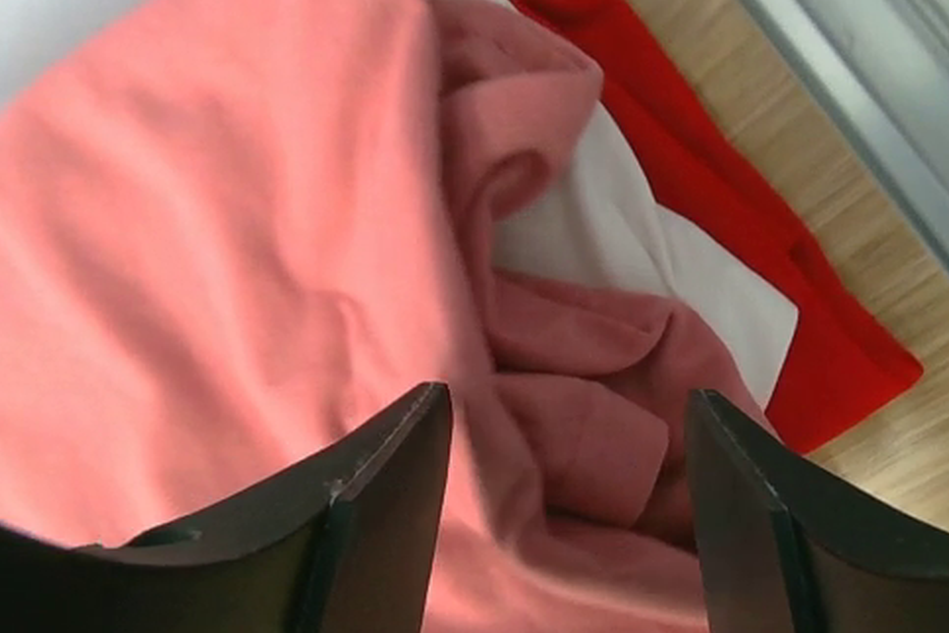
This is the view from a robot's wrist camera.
Check whether the salmon-pink t-shirt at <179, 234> sits less than 5 centimetres away from the jaw tips. Reply YES or NO.
NO
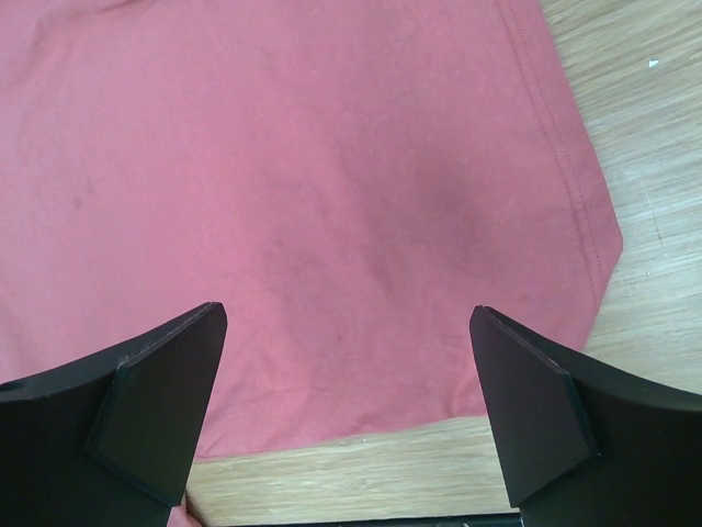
Check whether the shirt at <329, 166> sits less than 10 centimetres away from the jaw tips. Reply YES or NO.
NO
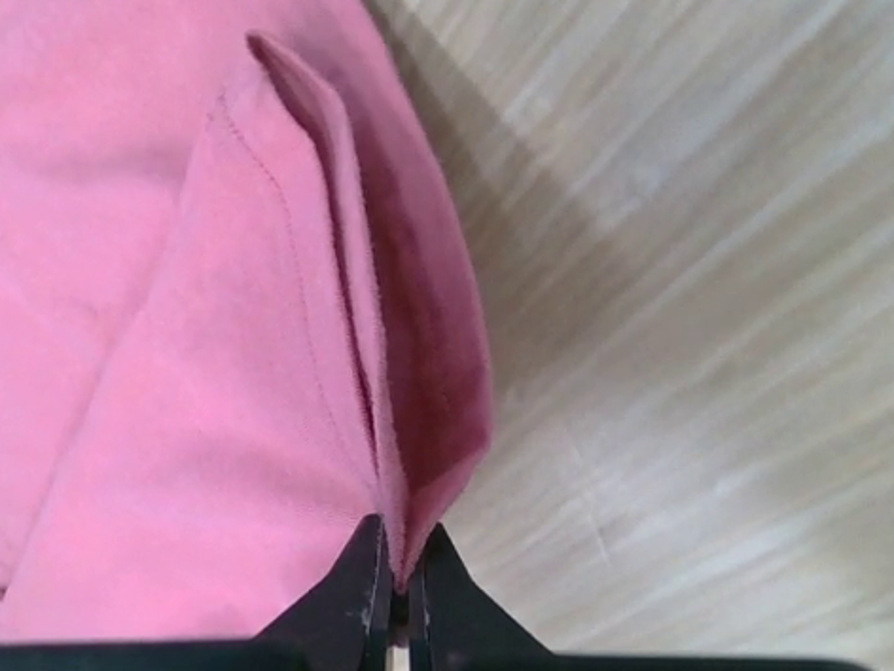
Check whether the large salmon-pink t-shirt at <95, 325> sits less than 10 centimetres away from the jaw tips. Reply YES or NO.
NO
